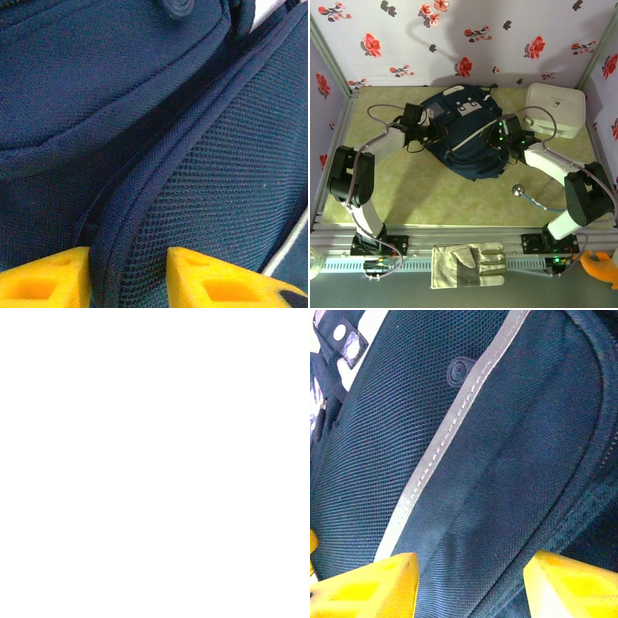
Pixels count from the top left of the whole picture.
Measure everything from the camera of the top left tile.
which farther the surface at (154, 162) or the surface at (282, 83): surface at (282, 83)
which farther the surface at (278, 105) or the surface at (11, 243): surface at (278, 105)
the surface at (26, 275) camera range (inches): 2.6
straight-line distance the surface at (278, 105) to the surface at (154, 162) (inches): 3.2
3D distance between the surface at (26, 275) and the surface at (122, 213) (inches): 1.2
